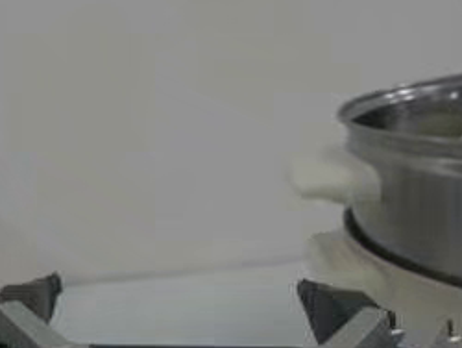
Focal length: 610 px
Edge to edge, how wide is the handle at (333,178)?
Approximately 48 mm
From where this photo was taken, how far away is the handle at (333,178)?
Approximately 335 mm
